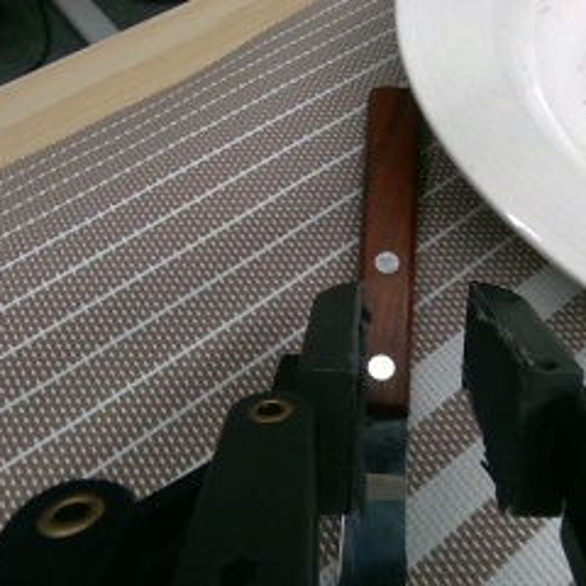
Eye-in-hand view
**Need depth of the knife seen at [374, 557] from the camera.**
0.088 m

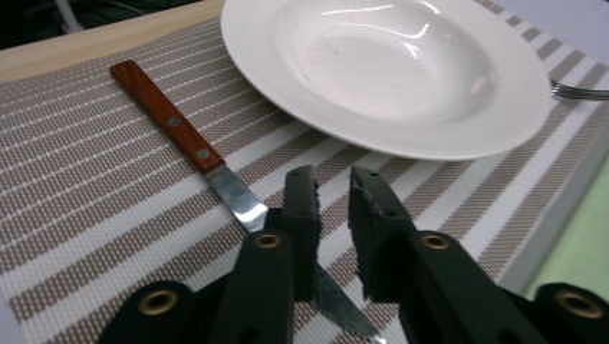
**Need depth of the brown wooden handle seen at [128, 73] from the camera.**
0.183 m

